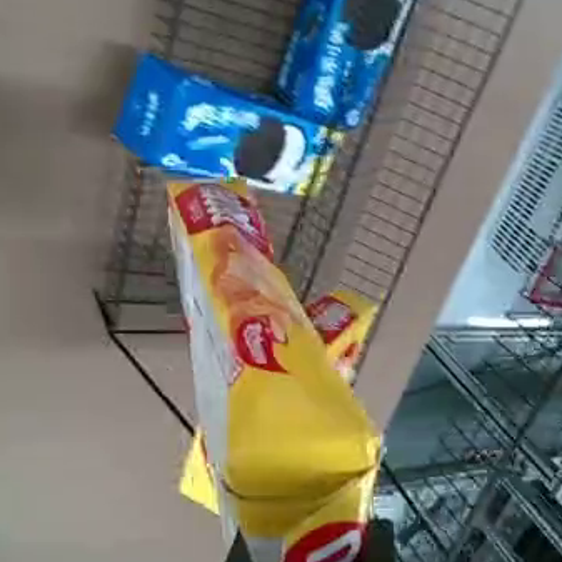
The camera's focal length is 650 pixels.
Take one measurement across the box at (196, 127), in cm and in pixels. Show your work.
Actual size ≈ 16.2 cm
Edge pixels: (124, 100), (322, 174)
Size in the image = sqrt((322 - 124)^2 + (174 - 100)^2) = 211 px
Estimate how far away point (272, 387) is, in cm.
12.8
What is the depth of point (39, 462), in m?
0.66
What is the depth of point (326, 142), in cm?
51.7
